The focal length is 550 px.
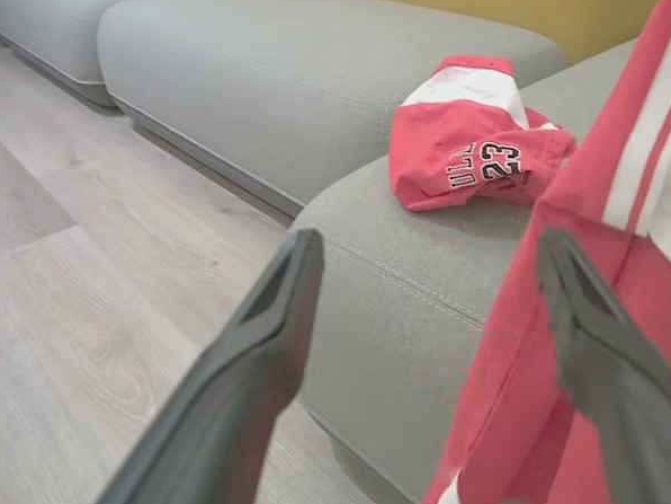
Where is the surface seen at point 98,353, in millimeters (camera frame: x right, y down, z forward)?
(-356, 149, 943)

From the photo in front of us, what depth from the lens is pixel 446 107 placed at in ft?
1.533

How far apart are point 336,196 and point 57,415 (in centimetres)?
53.4

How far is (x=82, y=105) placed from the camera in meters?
1.927

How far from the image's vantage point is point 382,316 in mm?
482

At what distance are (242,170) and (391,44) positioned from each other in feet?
1.363

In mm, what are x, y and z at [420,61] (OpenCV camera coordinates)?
(134, -313, 872)

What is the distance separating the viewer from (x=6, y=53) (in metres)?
2.585

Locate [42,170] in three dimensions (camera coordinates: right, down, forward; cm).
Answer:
(-73.4, -21.2, 152.4)

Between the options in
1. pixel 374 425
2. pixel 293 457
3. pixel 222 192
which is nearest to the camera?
pixel 374 425

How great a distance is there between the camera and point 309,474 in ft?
2.356

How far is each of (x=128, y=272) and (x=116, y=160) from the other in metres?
0.538

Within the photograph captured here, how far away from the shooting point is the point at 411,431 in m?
0.497

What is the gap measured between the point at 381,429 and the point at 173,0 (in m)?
1.263

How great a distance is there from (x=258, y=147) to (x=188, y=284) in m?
0.278

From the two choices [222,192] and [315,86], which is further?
[222,192]

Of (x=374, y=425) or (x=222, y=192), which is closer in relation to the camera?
(x=374, y=425)

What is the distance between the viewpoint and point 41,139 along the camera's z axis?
1696mm

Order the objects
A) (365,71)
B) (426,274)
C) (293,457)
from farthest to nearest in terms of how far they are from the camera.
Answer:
(365,71) → (293,457) → (426,274)

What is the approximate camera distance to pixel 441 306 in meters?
0.441

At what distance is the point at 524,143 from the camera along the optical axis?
415 mm

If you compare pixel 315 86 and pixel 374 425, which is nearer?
pixel 374 425

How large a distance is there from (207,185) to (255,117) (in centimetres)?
36.8
